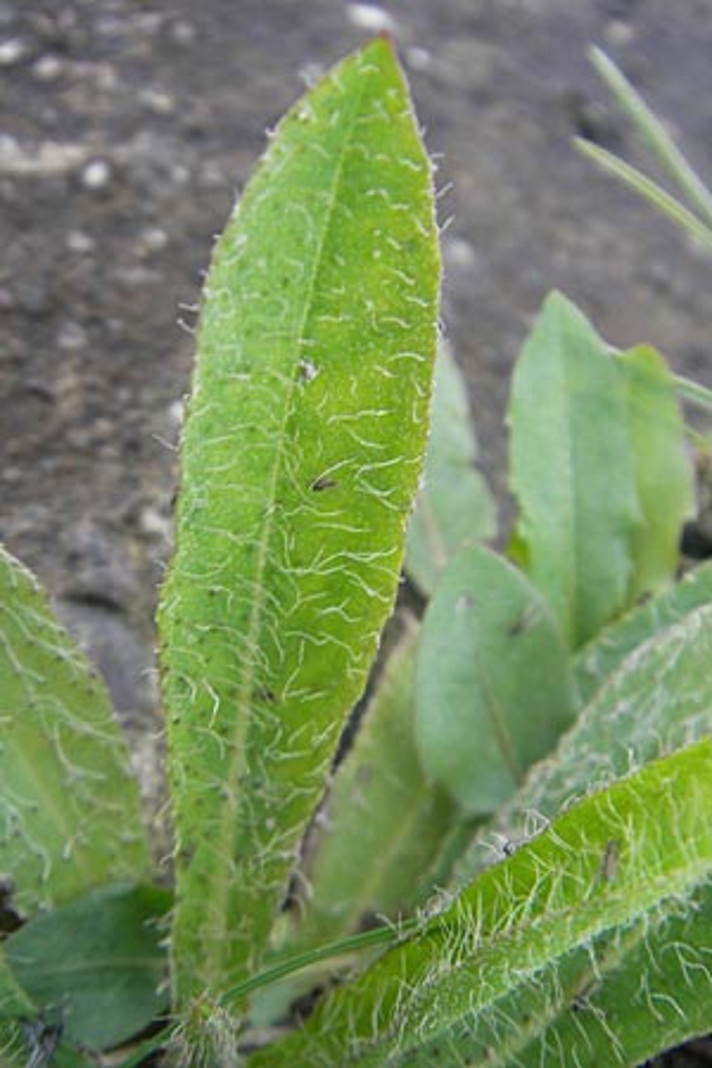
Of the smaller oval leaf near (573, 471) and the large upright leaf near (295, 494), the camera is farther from the smaller oval leaf.
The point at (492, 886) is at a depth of 16 cm.
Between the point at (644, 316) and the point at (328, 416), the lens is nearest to the point at (328, 416).
